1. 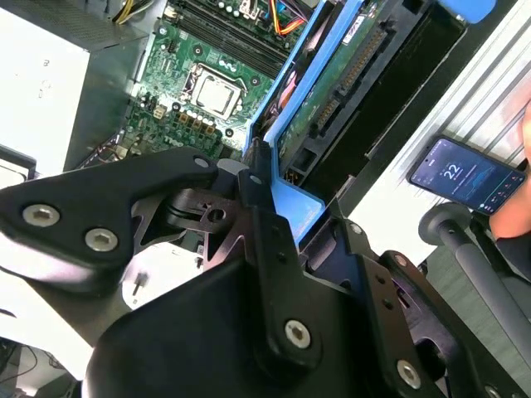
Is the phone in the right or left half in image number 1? right
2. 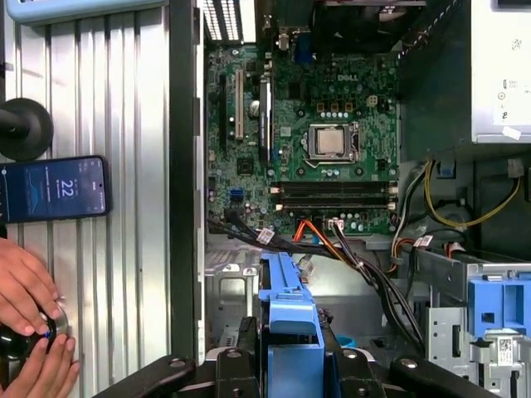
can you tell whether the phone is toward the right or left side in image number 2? left
